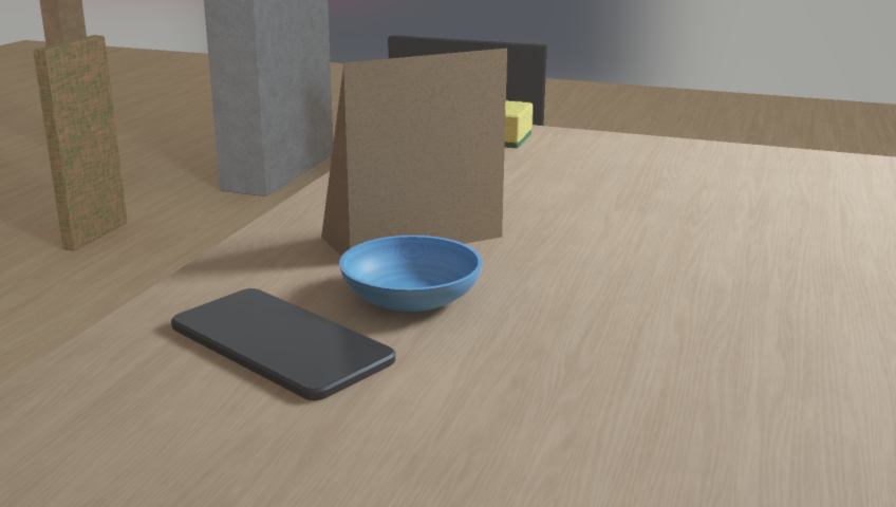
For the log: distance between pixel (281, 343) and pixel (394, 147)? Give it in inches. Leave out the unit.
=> 8.1
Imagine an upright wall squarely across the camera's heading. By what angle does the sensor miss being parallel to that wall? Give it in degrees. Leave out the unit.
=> 22
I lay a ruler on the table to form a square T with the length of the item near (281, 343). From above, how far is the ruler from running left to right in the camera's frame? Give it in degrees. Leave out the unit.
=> 48
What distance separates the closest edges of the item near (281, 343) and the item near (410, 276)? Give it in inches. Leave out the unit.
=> 1.2
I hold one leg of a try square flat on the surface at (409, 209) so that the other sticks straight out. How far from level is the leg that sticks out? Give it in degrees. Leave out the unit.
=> 0
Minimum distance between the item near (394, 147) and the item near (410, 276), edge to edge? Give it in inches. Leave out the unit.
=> 1.1
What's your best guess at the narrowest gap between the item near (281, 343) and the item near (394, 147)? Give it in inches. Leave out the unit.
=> 3.6
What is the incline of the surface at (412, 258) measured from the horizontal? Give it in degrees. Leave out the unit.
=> 50
